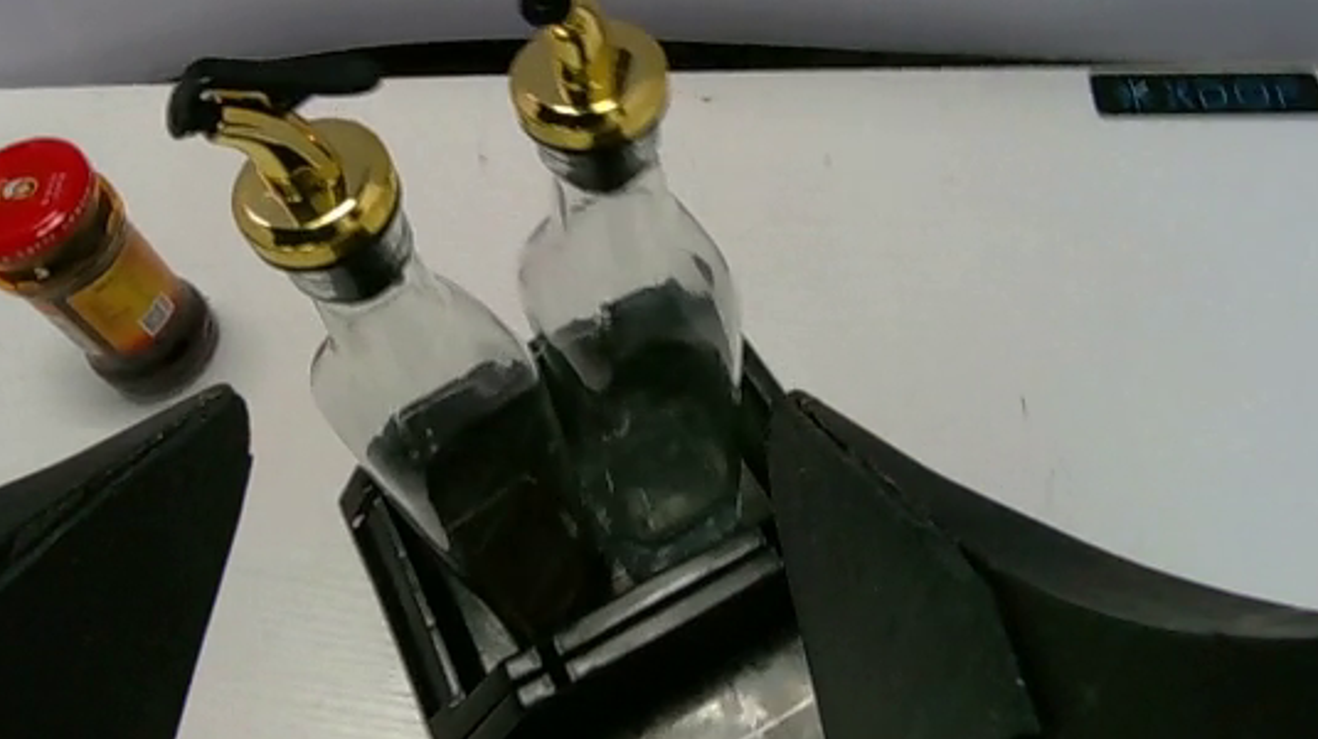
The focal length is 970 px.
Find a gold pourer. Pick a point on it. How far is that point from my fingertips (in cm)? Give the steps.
Where the fingertips would meet: pixel (506, 413), depth ≈ 14.9 cm
Gold pourer: pixel (587, 82), depth ≈ 20.7 cm
Ahead = object depth − fingertip depth = 20.7 − 14.9 = 5.8 cm
Right of the fingertips ≈ 1.5 cm
Down from the fingertips ≈ -6.4 cm
Total distance = √(ahead² + right² + down²) = √(5.8² + 1.5² + (-6.4)²) = 8.8 cm
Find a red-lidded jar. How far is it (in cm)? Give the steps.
Location: (35, 218)
Edges: (38, 307), (127, 218)
Span in the image = √((127 − 38)² + (307 − 218)²) = 126 px
True span ≈ 5.5 cm
Depth = focal length × true span ÷ span in the image = 970 × 5.5 ÷ 126 = 42.3 cm
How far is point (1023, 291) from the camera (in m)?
0.46
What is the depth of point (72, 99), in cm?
64.8
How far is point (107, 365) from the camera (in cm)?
47.9
